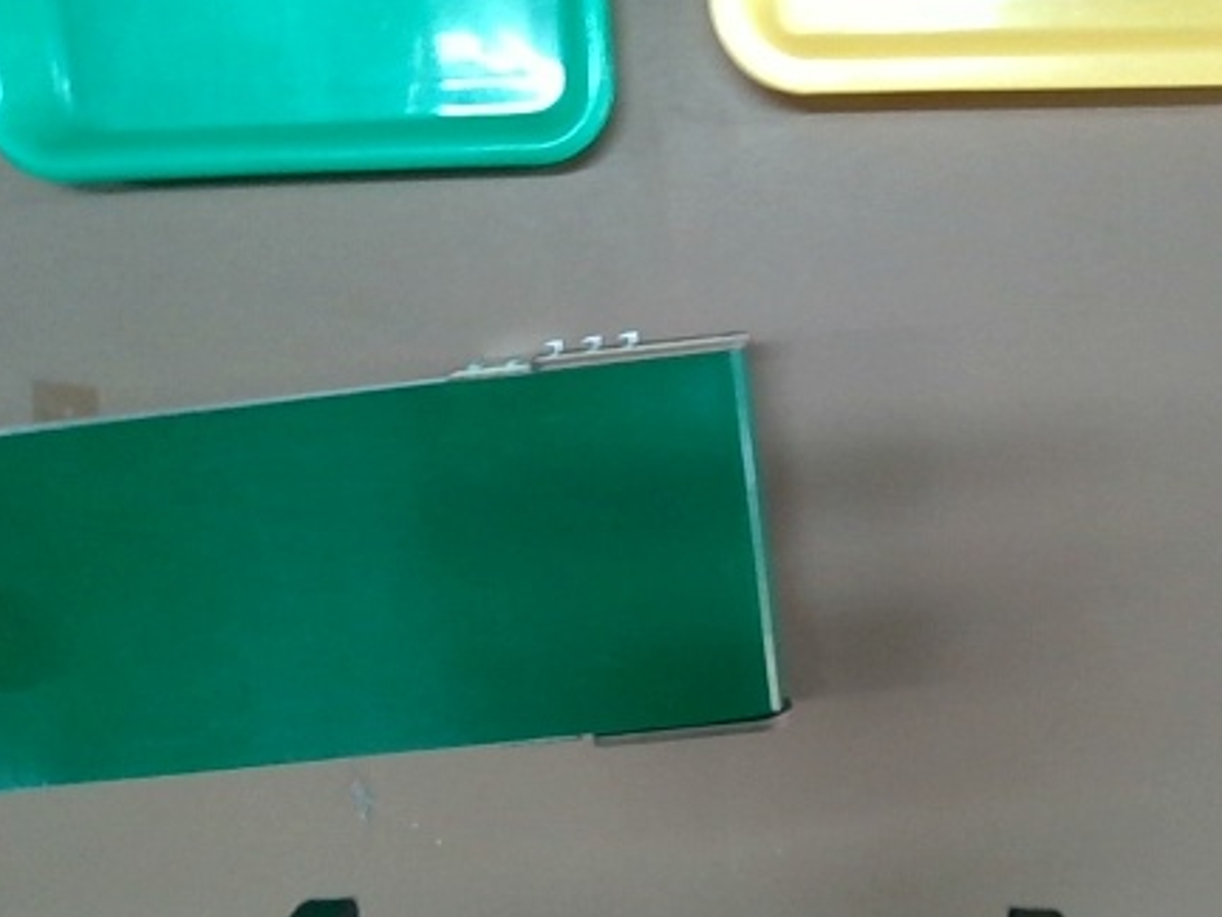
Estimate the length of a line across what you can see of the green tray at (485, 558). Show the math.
Actual span ~ 14.4 cm
Opposite edges: (284, 403), (320, 755)
Span in the image = sqrt((320 - 284)**2 + (755 - 403)**2) = 354 px
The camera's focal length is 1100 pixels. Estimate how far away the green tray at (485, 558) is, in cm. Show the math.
Distance from the camera = focal length * actual span / span in the image = 1100 * 14.4 / 354 = 44.7 cm
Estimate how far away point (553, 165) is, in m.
0.461
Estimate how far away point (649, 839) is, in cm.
54.3
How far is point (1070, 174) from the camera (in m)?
0.462
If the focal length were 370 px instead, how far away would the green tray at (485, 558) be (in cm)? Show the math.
Distance from the camera = focal length * actual span / span in the image = 370 * 14.4 / 354 = 15.1 cm
